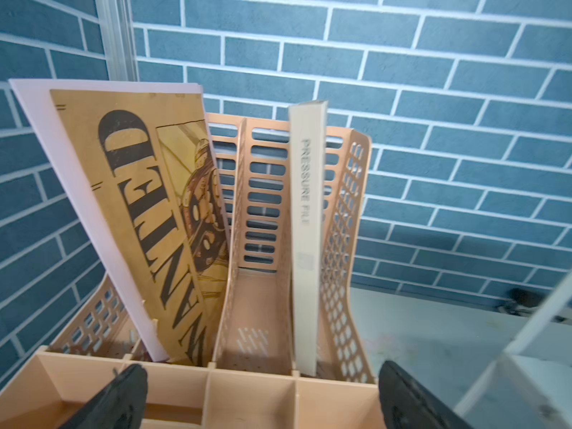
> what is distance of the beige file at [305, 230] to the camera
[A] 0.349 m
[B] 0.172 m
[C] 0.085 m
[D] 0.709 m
B
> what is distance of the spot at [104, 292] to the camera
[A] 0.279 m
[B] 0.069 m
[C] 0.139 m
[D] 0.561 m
A
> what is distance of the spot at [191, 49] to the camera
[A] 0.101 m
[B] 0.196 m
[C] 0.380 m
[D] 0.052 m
C
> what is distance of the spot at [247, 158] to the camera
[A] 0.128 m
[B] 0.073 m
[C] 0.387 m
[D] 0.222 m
C
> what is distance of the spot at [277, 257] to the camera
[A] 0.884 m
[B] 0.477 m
B
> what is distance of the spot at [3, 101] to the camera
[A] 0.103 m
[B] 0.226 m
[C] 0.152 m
B
